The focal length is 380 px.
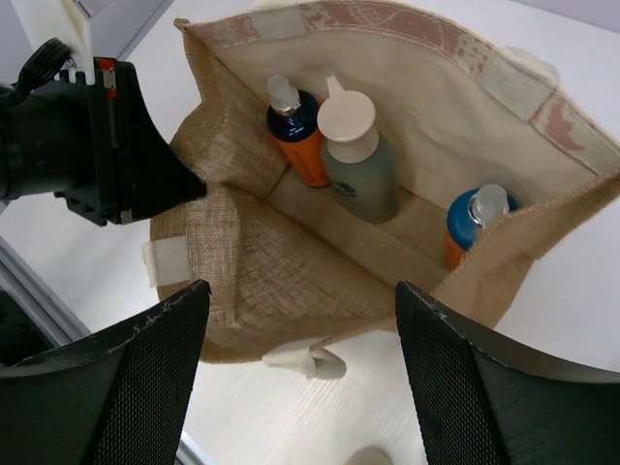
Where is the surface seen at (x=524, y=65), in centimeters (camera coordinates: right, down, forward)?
(11.7, -9.3, 20.5)

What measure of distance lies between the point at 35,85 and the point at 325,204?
33.7cm

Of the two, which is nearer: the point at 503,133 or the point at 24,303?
the point at 503,133

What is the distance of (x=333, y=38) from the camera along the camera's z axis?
287mm

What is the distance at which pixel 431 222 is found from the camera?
0.452 metres

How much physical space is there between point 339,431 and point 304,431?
40 mm

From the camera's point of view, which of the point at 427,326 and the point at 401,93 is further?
the point at 401,93

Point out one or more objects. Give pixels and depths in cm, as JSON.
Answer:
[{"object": "bag", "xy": [262, 262], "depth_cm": 43.0}, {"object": "dark green bottle", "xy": [363, 170], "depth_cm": 35.1}]

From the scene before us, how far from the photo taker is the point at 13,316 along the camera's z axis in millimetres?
542

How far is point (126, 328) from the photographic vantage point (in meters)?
0.095

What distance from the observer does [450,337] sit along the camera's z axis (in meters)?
0.092

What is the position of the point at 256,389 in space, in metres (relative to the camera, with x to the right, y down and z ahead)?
(-0.064, 0.183, 0.450)

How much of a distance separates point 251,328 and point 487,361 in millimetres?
293

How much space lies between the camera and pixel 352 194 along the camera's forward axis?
1.302 feet

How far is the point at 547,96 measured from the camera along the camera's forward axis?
0.671 feet

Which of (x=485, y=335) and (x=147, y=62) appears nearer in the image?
(x=485, y=335)

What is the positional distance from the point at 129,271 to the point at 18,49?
16.91 inches

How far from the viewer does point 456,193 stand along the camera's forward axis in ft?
1.298
